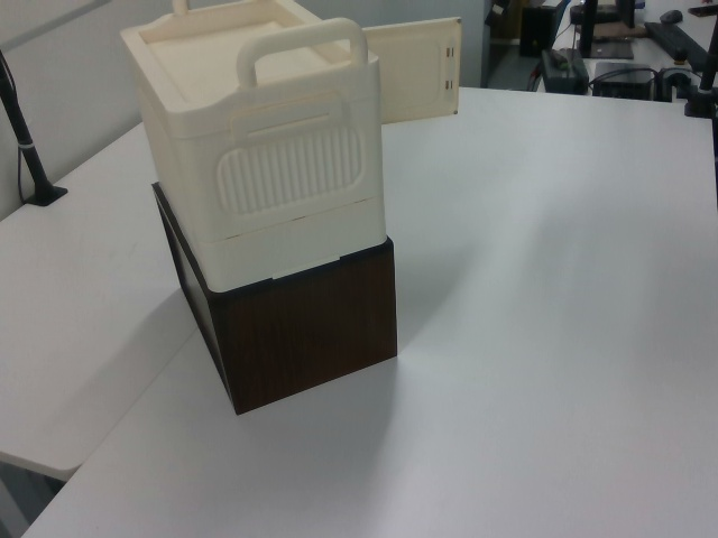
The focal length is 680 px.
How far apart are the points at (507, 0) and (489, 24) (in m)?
0.059
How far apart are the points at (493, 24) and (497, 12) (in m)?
0.019
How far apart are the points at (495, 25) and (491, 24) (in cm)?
0.8
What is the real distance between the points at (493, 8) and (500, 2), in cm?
3.1
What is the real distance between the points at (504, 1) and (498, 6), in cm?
2.3
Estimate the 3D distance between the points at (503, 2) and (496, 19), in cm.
3.7
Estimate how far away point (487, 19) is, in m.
1.122
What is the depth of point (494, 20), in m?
1.112
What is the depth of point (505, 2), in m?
1.074
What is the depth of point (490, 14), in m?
1.109
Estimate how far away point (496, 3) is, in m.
1.096
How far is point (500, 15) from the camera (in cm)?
111.1
